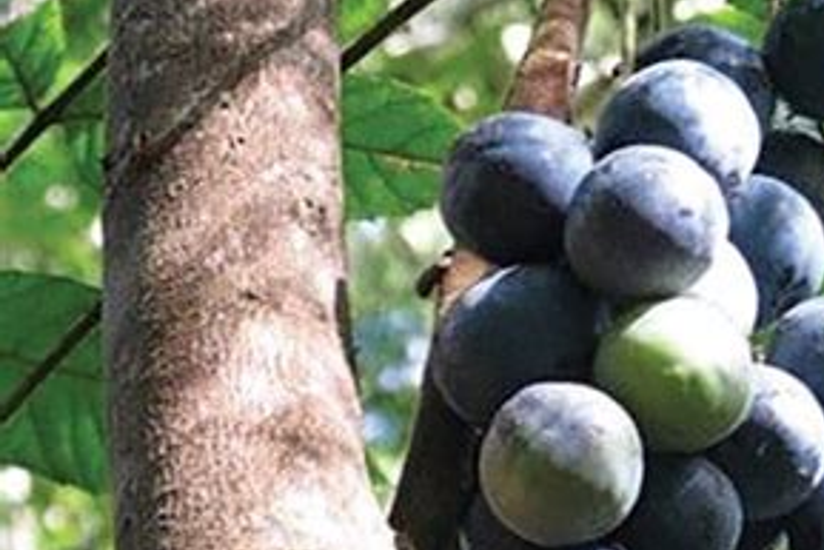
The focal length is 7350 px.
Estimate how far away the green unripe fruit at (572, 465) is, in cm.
165.9
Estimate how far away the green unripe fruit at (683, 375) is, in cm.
168.3
